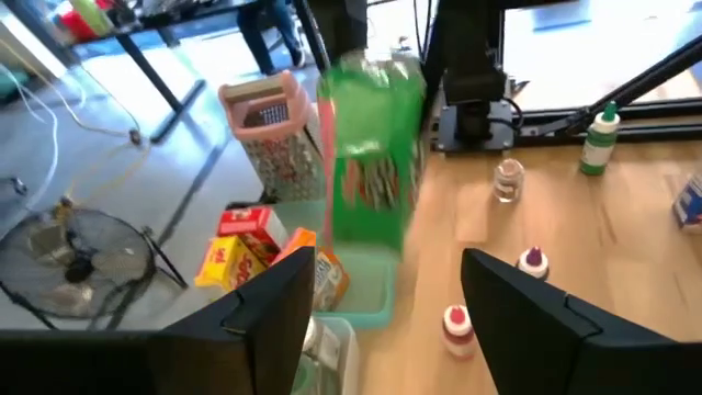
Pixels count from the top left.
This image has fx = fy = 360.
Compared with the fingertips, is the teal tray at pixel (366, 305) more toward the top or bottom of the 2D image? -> The teal tray at pixel (366, 305) is nearer the bottom of the 2D image than the fingertips.
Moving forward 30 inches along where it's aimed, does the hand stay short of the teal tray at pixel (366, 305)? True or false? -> False.
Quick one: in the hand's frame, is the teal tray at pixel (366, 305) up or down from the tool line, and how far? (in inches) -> Target offset 9.9 inches down.
